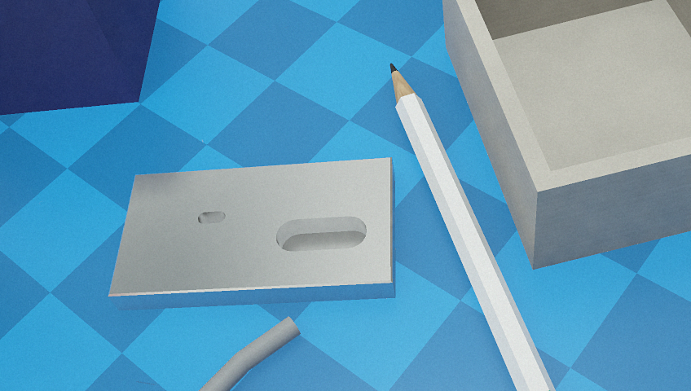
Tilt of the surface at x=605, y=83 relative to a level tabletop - 0°
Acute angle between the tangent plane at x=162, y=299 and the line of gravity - 0°
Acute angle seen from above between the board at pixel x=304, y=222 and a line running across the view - 2°
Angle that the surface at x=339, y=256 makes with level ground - 0°
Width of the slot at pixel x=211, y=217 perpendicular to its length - 0.4 cm
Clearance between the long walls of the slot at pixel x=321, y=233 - 1.1 cm
